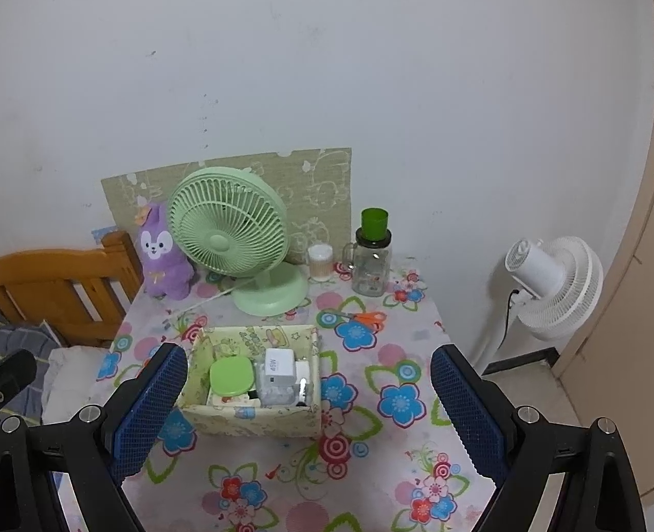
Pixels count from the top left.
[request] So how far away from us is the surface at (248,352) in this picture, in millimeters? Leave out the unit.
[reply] 517
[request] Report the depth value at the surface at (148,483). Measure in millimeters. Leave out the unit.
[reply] 347
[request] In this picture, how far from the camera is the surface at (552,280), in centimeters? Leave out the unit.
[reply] 65.2
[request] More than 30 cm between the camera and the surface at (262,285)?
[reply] yes
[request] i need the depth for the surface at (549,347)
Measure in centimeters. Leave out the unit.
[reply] 123.6
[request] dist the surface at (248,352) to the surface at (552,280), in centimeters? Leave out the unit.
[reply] 72.8
